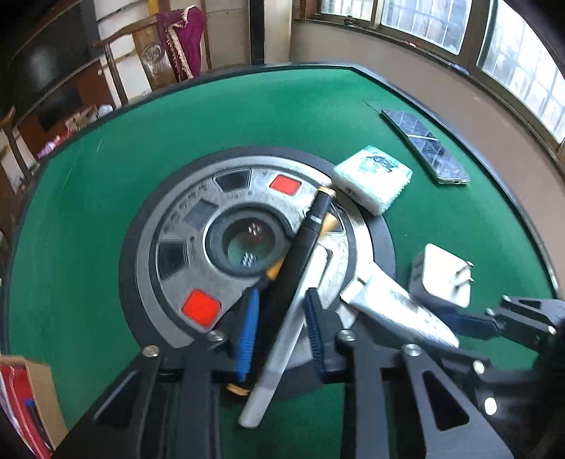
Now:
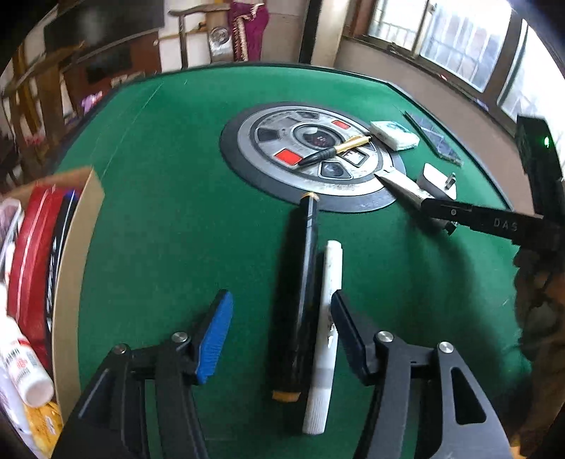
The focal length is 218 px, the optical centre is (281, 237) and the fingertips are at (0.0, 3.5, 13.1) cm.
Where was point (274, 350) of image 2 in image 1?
out of view
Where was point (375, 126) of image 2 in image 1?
[341, 178]
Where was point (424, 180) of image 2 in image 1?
[422, 291]
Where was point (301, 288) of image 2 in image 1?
out of view
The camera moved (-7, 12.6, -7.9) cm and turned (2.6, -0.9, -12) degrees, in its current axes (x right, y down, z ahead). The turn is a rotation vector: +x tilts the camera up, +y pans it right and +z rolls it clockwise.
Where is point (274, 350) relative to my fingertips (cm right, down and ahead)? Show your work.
In image 1: out of view, so can't triangulate
Estimated depth ≈ 11.8 cm
Right of the camera ≈ -0.4 cm
Down from the camera ≈ 6.8 cm
From the fingertips = (right, down, depth) - fingertips = (-0.4, 6.8, 11.8) - (0.0, 3.5, 13.1) = (-0.4, 3.3, -1.3) cm
Between the fingers? no
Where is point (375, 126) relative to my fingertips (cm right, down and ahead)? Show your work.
In image 1: (341, 178)
Lens distortion: too large to triangulate
Estimated depth ≈ 25.8 cm
Right of the camera ≈ 13.3 cm
Down from the camera ≈ -15.7 cm
From the fingertips = (right, down, depth) - fingertips = (13.3, -15.7, 25.8) - (0.0, 3.5, 13.1) = (13.3, -19.2, 12.7) cm
Between the fingers? no
